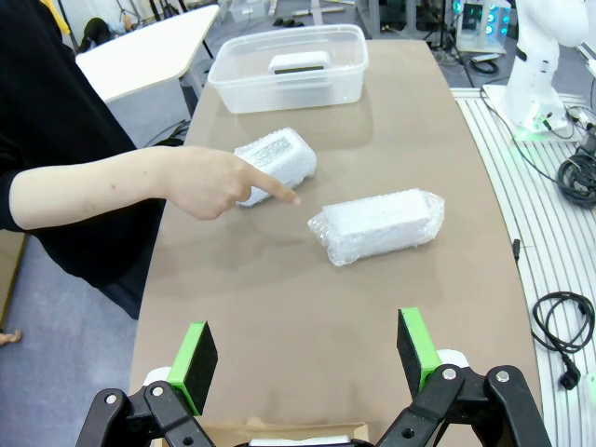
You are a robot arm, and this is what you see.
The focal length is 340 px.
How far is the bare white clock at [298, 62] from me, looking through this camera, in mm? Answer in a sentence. The bare white clock at [298, 62] has a depth from the camera of 671 millimetres.
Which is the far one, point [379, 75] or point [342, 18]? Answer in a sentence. From the camera's viewpoint, the farther of point [379, 75] and point [342, 18] is point [342, 18].
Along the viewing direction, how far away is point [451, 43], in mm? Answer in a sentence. The camera sees point [451, 43] at a depth of 2211 millimetres.
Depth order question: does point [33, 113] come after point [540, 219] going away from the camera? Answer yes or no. no
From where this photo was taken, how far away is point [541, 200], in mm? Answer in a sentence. In camera coordinates, point [541, 200] has a depth of 638 millimetres.
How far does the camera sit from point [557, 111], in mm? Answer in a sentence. The camera sees point [557, 111] at a depth of 689 millimetres.
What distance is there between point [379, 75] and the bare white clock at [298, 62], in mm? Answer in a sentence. The distance separating point [379, 75] and the bare white clock at [298, 62] is roughly 196 millimetres.
